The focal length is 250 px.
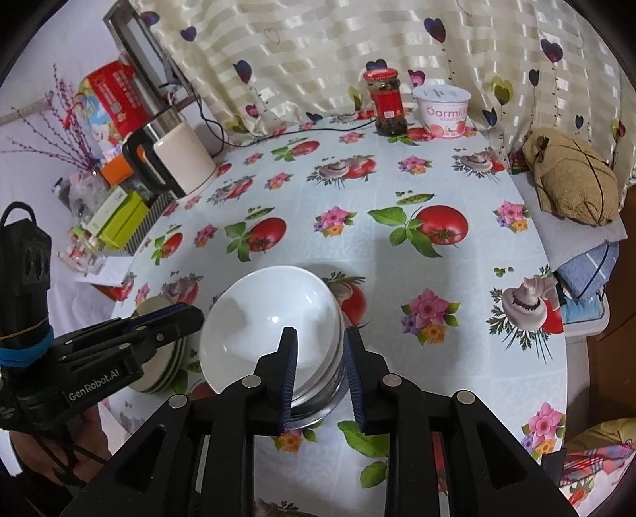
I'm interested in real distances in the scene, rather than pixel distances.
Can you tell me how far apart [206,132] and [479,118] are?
73.5 cm

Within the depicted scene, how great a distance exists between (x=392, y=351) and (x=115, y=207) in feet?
2.28

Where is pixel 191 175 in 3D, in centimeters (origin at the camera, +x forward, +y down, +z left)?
(50.2, -23.0, 30.2)

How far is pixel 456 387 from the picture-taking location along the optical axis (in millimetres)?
170

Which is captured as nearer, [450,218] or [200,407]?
[200,407]

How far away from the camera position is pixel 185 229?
459 millimetres

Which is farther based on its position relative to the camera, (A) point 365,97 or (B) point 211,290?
(A) point 365,97

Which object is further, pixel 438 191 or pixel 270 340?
pixel 438 191

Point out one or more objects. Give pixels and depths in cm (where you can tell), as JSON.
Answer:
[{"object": "clear glass bowl", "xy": [318, 402]}, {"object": "white bowl", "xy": [270, 318], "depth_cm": 18.3}]

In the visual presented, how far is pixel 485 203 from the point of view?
260 millimetres

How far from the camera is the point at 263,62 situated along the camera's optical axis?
1.260 ft

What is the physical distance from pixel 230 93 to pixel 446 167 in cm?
55.4

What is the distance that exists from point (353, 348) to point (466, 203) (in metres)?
0.28

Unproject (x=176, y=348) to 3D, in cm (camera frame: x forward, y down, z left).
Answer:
(26.1, 9.8, 17.7)

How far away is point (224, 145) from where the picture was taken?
646 millimetres

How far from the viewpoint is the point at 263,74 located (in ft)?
1.35

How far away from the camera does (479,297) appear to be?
0.20 m

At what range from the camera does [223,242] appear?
382 mm
